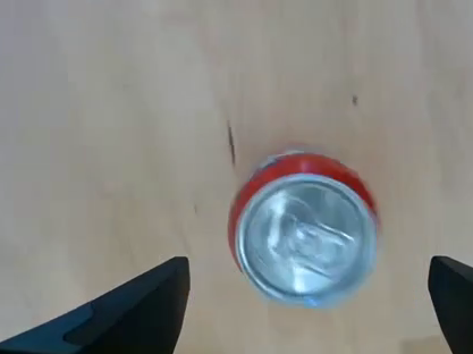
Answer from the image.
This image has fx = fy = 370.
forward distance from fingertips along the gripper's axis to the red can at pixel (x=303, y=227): 3.2 cm.
